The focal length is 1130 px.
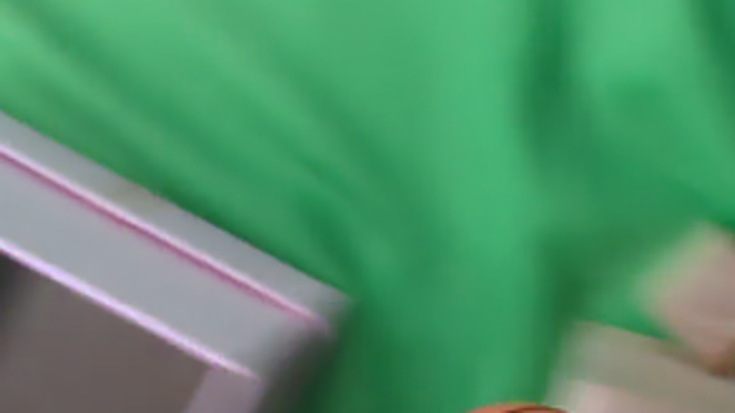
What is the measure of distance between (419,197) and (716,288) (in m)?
0.10

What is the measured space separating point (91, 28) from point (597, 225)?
171 mm

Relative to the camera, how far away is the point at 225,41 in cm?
36.7

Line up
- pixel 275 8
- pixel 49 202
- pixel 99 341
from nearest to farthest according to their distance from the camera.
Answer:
pixel 49 202 → pixel 275 8 → pixel 99 341

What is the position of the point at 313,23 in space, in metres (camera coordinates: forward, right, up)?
(0.360, -0.017, 0.057)

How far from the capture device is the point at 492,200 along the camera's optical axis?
1.162 feet

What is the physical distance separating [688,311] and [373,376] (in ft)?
0.35

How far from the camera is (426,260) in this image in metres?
0.36

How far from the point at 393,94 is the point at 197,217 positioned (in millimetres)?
73

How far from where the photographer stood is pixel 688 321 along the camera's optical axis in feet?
1.06

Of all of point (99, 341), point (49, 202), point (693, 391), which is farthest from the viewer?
point (99, 341)

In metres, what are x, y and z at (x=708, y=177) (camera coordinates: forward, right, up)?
(0.339, 0.104, 0.009)

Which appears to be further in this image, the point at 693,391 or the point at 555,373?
the point at 555,373

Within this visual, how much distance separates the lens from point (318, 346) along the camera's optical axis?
36.0 centimetres

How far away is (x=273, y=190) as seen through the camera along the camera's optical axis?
371 millimetres

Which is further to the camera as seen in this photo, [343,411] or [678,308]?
[343,411]

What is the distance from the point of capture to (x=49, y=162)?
35.5 centimetres

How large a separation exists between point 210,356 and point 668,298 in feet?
0.43

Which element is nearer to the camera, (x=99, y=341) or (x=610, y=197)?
(x=610, y=197)

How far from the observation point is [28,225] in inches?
12.55

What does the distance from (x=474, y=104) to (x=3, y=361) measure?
0.18 m

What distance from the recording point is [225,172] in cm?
37.3

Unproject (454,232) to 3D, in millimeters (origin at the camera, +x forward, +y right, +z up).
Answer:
(360, 27, -8)
